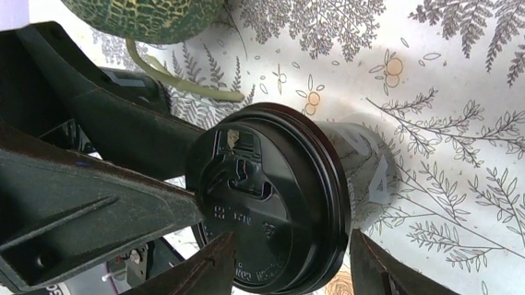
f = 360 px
Q1. How far ahead of your fingertips is the black lid, counting only the way the gripper faces, in metres?
A1. 0.017 m

Q2. Could you tell me how far to the left or right the netted green melon is from the fingers, in metres?
A2. Left 0.084 m

Q3. Is the gripper currently to the right of the black lid, so that it must move left?
A3. Yes

Q4. What's the forward offset of the netted green melon from the fingertips along the tool axis, in metres?
A4. 0.140 m

